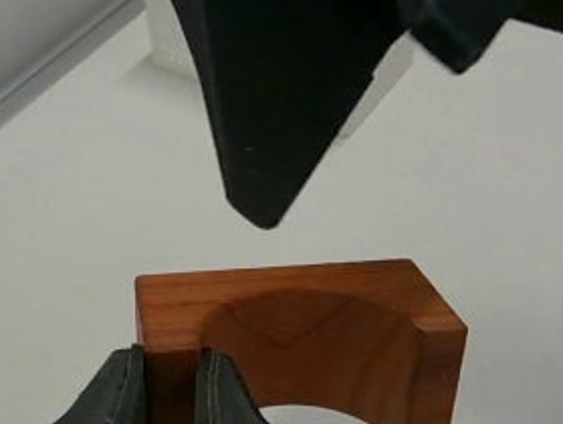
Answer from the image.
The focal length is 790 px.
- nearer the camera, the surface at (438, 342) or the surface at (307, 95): The surface at (438, 342)
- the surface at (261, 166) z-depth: 0.195 metres
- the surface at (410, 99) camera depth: 0.681 metres
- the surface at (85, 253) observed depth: 0.566 metres
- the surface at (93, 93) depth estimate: 0.698 metres
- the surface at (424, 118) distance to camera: 0.664 metres
